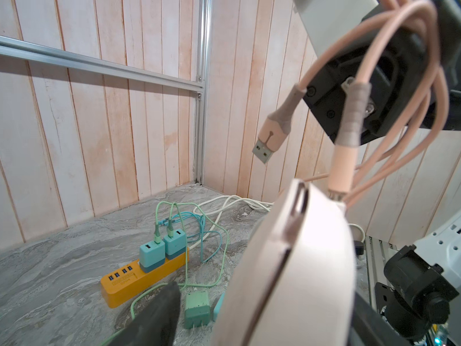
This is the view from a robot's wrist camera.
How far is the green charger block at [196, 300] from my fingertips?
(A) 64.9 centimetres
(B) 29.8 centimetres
B

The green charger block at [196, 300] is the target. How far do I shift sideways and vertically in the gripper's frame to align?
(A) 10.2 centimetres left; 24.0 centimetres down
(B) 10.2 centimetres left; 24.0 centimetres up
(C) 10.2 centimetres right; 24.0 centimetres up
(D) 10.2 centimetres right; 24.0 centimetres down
A

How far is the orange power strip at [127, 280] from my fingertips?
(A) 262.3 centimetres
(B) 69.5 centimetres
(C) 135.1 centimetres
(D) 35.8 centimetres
D

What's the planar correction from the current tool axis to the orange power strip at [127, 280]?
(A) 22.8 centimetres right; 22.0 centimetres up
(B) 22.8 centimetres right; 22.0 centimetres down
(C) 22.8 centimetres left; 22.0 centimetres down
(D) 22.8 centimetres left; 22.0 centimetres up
C

